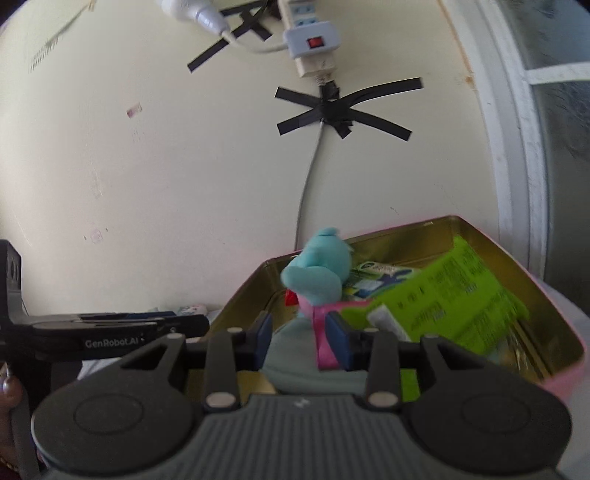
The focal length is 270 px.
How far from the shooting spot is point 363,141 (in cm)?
35.5

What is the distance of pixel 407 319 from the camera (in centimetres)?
15.0

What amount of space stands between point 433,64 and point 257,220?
363 mm

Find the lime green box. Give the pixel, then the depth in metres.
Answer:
(454,306), 0.147 metres

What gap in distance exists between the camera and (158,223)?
0.42 m

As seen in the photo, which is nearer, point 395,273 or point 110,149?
point 395,273

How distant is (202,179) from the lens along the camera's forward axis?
38.7 cm

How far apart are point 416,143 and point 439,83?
107 mm

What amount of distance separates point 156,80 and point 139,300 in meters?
0.41

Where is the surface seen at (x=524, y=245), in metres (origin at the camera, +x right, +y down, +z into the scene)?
(0.373, -0.014, 0.351)

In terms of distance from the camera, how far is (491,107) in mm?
292

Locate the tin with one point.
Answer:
[564, 339]

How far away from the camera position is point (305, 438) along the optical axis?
4.5cm

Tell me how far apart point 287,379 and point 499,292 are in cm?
17.5

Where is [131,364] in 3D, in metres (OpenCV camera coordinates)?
(-0.052, 0.034, 0.067)

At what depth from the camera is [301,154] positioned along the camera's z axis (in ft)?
1.21

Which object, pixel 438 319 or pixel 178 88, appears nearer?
pixel 438 319

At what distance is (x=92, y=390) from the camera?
4.7cm

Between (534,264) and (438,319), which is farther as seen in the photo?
(534,264)
